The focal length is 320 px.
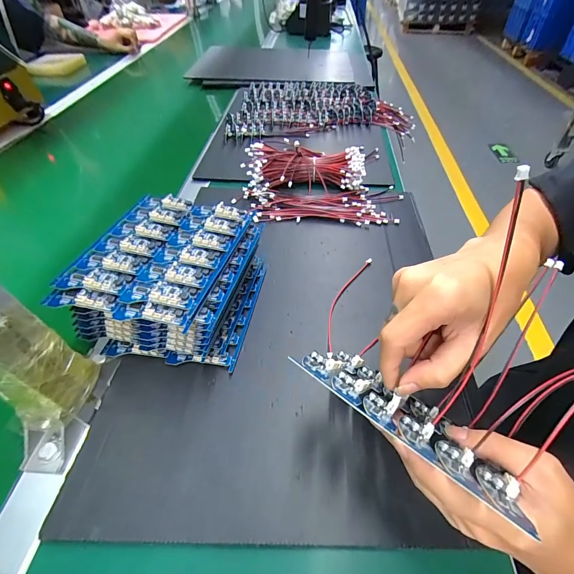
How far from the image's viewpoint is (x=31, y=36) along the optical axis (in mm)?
1188

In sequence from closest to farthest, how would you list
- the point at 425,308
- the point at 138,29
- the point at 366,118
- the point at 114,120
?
the point at 425,308
the point at 366,118
the point at 114,120
the point at 138,29

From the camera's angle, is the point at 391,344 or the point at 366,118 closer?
the point at 391,344

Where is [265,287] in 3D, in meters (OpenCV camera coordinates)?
(-0.025, 0.001, 0.403)

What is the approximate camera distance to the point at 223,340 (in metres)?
0.346

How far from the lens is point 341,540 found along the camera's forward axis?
0.225 metres

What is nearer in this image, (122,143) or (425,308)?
(425,308)

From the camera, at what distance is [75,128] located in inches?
44.23

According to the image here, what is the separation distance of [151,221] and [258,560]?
1.075ft

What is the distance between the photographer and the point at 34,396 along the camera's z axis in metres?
0.256

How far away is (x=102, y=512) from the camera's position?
0.822 feet

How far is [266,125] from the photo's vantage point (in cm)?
74.5

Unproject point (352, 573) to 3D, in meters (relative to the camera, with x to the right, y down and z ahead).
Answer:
(0.047, 0.201, 0.213)

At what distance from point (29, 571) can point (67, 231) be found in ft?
2.791

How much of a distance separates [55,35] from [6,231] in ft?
2.728

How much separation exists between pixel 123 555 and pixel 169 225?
292 millimetres

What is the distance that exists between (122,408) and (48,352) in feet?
0.292

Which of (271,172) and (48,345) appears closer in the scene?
(48,345)

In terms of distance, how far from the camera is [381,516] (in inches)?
9.20

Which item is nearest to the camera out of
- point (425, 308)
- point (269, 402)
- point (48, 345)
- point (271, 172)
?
point (425, 308)

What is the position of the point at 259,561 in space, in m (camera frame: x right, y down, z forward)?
(-0.018, 0.193, 0.220)

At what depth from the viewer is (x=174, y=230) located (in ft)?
1.178

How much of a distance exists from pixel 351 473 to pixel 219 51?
140.3 centimetres
